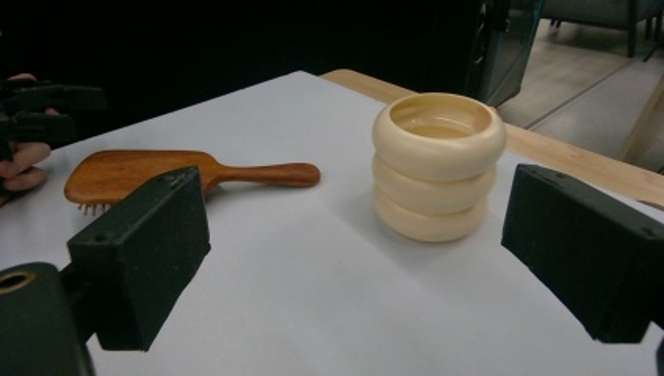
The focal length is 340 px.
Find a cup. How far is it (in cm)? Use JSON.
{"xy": [450, 160], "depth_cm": 23.7}
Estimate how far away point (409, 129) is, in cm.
30.4
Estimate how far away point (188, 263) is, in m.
0.084
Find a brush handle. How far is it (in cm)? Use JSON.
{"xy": [288, 174], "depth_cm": 35.6}
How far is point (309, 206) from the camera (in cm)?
34.2
